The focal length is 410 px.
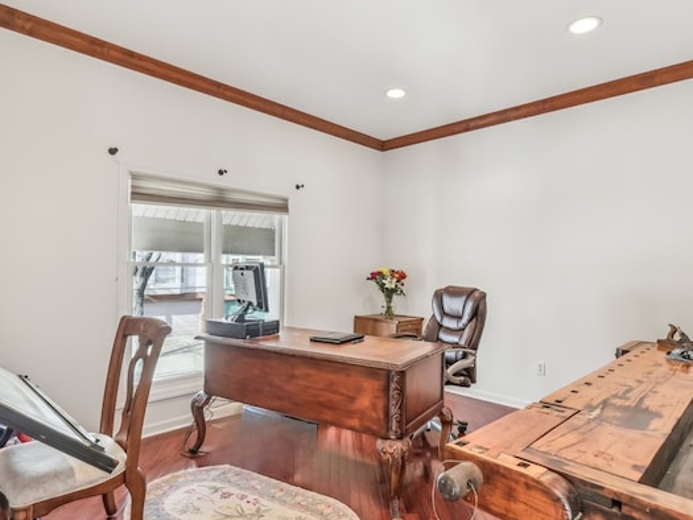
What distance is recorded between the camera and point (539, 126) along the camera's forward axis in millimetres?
3648

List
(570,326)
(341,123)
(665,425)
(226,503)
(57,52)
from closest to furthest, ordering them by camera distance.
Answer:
(665,425) → (226,503) → (57,52) → (570,326) → (341,123)

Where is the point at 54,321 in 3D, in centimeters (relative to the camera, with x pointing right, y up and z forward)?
(-181, -38, 258)

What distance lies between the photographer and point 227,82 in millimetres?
3320

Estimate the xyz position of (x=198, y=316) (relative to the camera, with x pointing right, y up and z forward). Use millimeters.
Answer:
(-1207, -459, 3380)

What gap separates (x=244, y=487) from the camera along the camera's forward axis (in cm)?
226

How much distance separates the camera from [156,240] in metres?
3.13

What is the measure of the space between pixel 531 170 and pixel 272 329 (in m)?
2.66

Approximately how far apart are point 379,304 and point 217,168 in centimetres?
238

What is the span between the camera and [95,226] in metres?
2.75

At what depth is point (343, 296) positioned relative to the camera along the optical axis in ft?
14.5

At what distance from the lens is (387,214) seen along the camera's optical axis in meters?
4.85

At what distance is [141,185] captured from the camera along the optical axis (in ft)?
9.75

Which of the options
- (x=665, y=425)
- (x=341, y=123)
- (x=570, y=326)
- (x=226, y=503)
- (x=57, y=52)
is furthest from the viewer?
(x=341, y=123)

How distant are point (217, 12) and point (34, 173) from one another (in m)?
1.45

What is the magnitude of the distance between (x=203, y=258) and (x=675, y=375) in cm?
307

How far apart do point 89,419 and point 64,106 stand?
2.00 m

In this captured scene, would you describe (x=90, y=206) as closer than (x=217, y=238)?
Yes

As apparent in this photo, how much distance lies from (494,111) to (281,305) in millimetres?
2651

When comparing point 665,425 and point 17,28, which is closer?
point 665,425

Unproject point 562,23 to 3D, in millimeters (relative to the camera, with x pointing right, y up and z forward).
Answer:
(1266, 1385, 2445)

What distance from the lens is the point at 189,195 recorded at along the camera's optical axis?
321 centimetres

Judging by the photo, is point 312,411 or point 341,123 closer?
point 312,411
